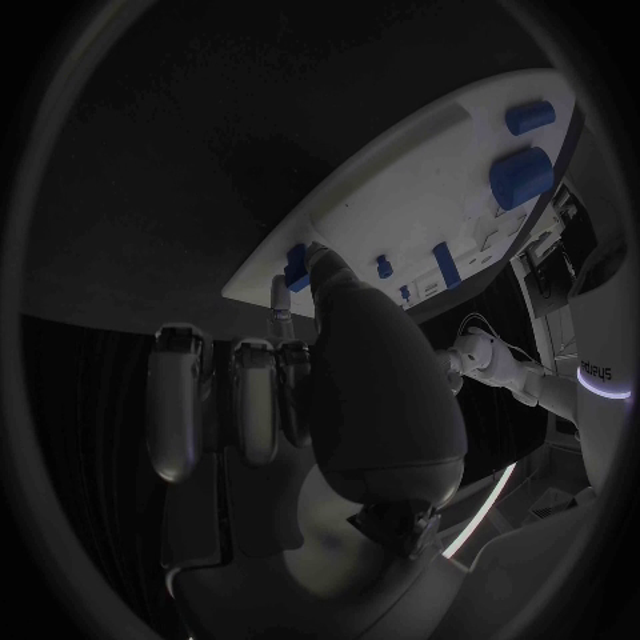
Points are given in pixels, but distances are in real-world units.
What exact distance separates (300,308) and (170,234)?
0.17 m

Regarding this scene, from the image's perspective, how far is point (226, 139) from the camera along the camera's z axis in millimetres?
64

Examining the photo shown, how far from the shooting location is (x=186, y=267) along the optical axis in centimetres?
12.4

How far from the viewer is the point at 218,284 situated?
156mm

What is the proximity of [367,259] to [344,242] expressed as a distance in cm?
3.6

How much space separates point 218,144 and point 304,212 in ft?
0.20

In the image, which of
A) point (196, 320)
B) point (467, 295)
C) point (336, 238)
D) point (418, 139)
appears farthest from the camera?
point (467, 295)

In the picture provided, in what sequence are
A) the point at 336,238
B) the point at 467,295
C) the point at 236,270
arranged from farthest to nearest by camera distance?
the point at 467,295 > the point at 236,270 > the point at 336,238

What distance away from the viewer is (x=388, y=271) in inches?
5.69

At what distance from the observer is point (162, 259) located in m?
0.11

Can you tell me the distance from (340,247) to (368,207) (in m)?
0.03

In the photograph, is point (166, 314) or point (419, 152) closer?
point (419, 152)

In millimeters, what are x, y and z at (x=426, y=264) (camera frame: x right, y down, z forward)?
(130, -52, 183)

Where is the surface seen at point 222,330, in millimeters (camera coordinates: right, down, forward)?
(-140, 13, 246)

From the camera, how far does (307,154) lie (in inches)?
3.24

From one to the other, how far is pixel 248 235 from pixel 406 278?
22.0 centimetres

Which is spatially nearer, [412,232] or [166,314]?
[412,232]

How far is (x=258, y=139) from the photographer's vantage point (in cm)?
6.9

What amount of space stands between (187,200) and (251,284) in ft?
0.29

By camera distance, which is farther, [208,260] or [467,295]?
[467,295]

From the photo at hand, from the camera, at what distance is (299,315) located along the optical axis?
0.873 ft

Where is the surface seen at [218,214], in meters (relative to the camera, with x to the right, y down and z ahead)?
(-0.063, -0.054, 0.098)

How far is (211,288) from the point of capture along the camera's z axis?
15.8 centimetres
